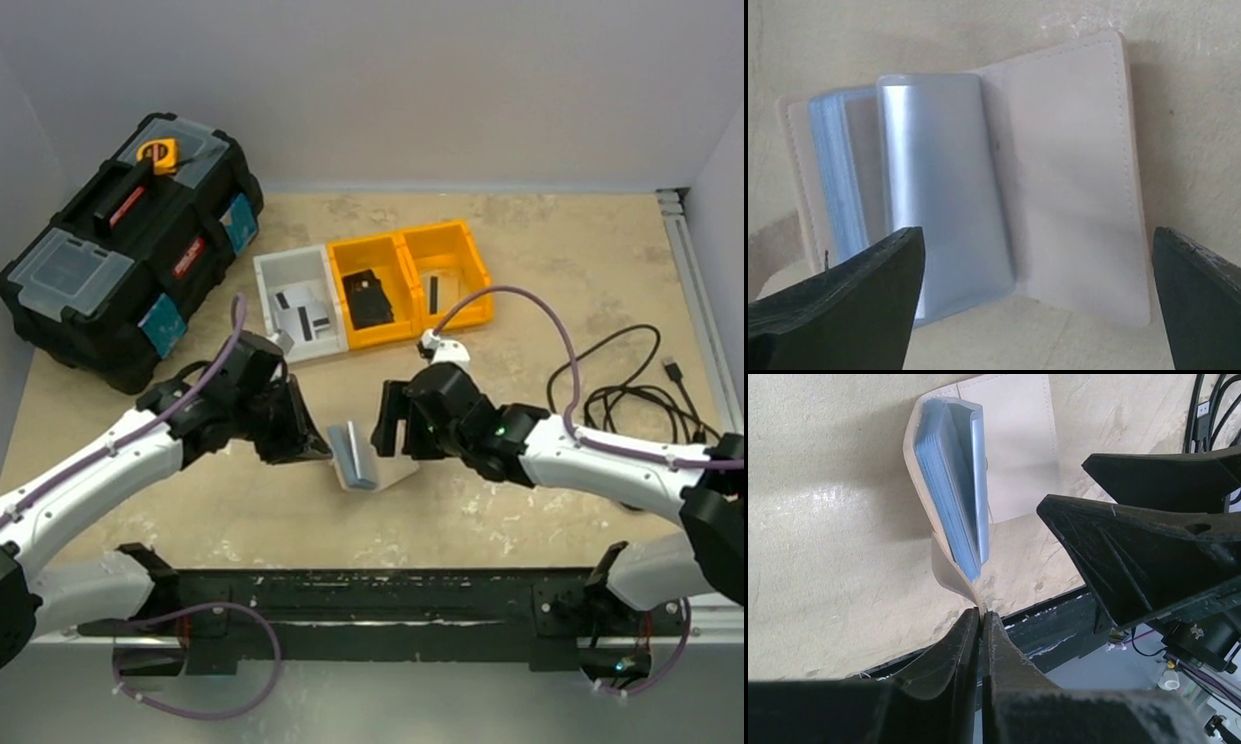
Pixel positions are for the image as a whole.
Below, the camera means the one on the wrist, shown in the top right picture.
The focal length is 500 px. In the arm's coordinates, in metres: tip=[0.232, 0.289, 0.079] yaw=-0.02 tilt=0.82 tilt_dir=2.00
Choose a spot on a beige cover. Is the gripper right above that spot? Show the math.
Beige cover: pixel (1070, 172)
Going straight down, the gripper lands at: (1090, 214)
Error right in the picture: about -0.007 m
Error up in the picture: about 0.016 m
Picture right, in the arm's axes = (cos(yaw), sin(yaw)) = (cos(-0.02), sin(-0.02)) = (1.000, -0.020)
Picture up, in the arm's axes = (-sin(yaw), cos(yaw)) = (0.020, 1.000)
Move = error right * picture right + error up * picture up = -0.007 * (1.000, -0.020) + 0.016 * (0.020, 1.000) = (-0.007, 0.016) m
Goal = tip + move = (0.232, 0.289) + (-0.007, 0.016) = (0.225, 0.305) m
Distance to move = sqrt((-0.007)^2 + 0.016^2) = 0.017 m
Lined up (within 0.02 m)? 0.017 < 0.02, so yes
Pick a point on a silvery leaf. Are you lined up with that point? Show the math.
Silvery leaf: pixel (935, 182)
Going straight down, the gripper lands at: (1090, 214)
Error right in the picture: about -0.050 m
Error up in the picture: about 0.013 m
Picture right, in the arm's axes = (cos(yaw), sin(yaw)) = (cos(-0.02), sin(-0.02)) = (1.000, -0.020)
Picture up, in the arm's axes = (-sin(yaw), cos(yaw)) = (0.020, 1.000)
Move = error right * picture right + error up * picture up = -0.050 * (1.000, -0.020) + 0.013 * (0.020, 1.000) = (-0.050, 0.014) m
Goal = tip + move = (0.232, 0.289) + (-0.050, 0.014) = (0.182, 0.303) m
Distance to move = sqrt((-0.050)^2 + 0.014^2) = 0.052 m
Lined up (within 0.02 m)? 0.052 >= 0.02, so no
